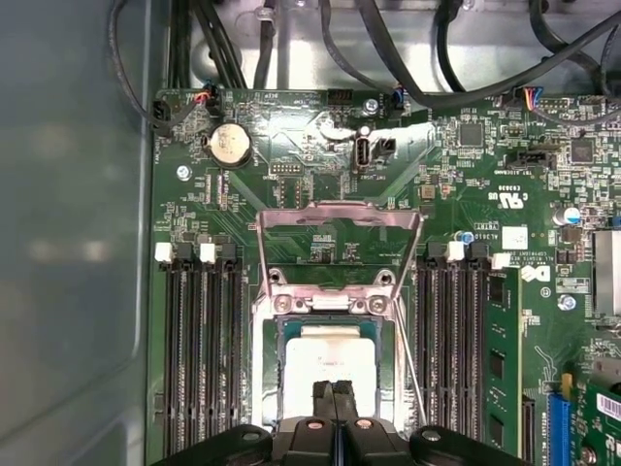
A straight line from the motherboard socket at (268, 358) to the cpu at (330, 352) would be 1.2 inches long.
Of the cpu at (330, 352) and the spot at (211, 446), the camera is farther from the cpu at (330, 352).
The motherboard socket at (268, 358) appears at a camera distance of 7.5 inches.
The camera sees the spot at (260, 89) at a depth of 7.8 inches.
